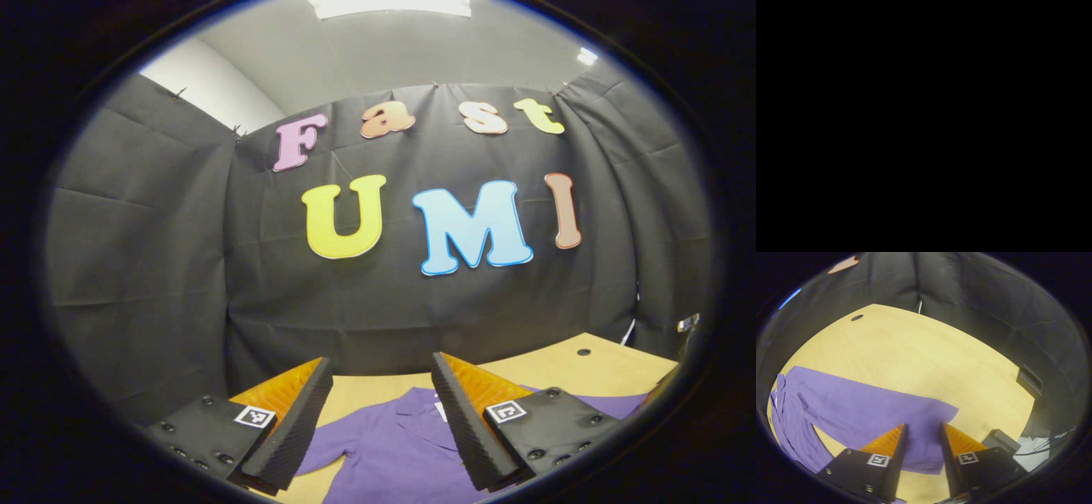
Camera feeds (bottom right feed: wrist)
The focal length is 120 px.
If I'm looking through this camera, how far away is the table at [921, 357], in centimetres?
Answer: 20.8
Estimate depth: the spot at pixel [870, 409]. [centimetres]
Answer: 14.8
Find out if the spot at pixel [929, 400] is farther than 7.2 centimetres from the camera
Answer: yes
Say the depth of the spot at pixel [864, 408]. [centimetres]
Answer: 14.9
